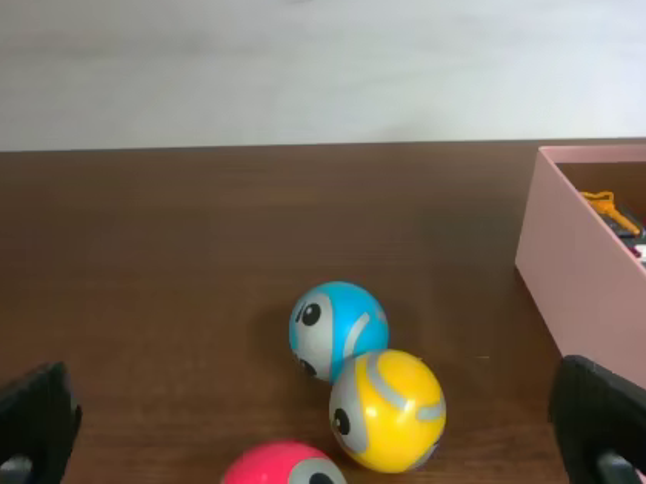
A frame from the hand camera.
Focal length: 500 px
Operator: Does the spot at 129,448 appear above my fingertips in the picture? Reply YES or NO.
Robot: NO.
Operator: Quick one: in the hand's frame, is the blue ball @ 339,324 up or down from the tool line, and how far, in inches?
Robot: 4.2 down
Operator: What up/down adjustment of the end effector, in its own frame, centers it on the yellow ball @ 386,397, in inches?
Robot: 4.3 down
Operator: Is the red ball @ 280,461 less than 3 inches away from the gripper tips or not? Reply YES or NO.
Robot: NO.
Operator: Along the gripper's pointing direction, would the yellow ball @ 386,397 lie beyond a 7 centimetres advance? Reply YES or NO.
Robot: YES.
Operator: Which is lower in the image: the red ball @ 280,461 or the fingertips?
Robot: The red ball @ 280,461.
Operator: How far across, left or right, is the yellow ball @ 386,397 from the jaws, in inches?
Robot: 1.3 right
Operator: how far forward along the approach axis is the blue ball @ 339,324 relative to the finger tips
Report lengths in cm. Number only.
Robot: 14.9
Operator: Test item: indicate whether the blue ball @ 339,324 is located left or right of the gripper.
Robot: right
